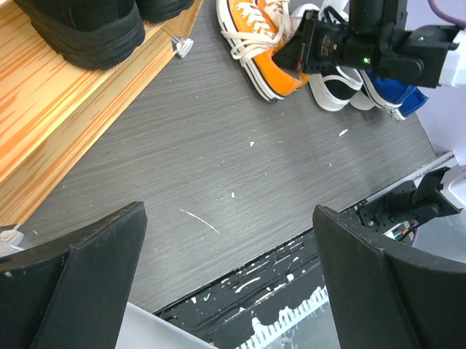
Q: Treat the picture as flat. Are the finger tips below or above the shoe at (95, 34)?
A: The finger tips appear below the shoe at (95, 34) in the picture.
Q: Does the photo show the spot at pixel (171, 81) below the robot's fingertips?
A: No.
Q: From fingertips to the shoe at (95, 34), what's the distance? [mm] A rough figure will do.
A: Looks like 225 mm.
